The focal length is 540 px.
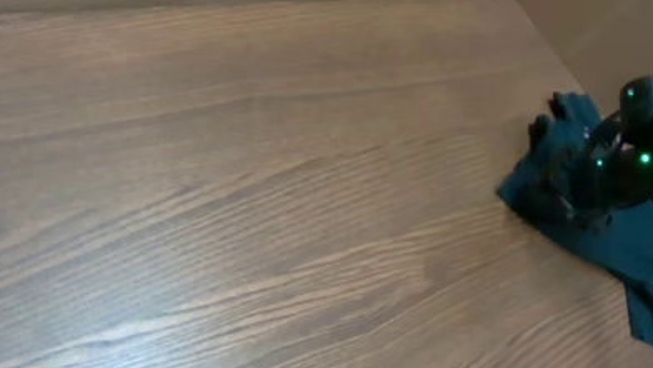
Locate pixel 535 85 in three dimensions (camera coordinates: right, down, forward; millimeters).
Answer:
(355, -166, 963)

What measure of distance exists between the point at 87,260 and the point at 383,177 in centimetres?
37.0

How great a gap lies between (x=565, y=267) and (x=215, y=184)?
1.602 feet

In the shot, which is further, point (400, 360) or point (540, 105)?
point (540, 105)

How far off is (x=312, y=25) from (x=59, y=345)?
54.9cm

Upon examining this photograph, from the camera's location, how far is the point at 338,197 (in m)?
0.644

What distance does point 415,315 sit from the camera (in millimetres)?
601

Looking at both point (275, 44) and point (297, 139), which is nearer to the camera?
point (297, 139)

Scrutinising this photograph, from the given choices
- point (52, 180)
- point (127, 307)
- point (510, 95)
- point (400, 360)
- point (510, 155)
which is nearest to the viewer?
point (127, 307)

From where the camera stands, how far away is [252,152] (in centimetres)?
62.4

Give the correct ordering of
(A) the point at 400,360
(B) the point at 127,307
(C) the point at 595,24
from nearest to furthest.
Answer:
1. (B) the point at 127,307
2. (A) the point at 400,360
3. (C) the point at 595,24

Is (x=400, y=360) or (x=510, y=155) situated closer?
(x=400, y=360)

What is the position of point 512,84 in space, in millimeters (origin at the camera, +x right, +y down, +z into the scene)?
(306, -164, 935)

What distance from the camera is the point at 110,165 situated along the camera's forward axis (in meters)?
0.537

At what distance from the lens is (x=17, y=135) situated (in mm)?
510

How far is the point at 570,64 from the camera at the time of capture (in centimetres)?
104.0

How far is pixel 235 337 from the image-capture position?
0.499m

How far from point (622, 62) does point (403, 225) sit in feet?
1.855

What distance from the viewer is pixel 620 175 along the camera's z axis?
0.614 m

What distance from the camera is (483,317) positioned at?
64.4 centimetres

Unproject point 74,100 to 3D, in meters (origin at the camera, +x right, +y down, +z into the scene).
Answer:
(-0.266, -0.088, 0.558)

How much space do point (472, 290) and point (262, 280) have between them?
267 mm

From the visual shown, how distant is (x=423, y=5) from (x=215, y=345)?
0.692 m
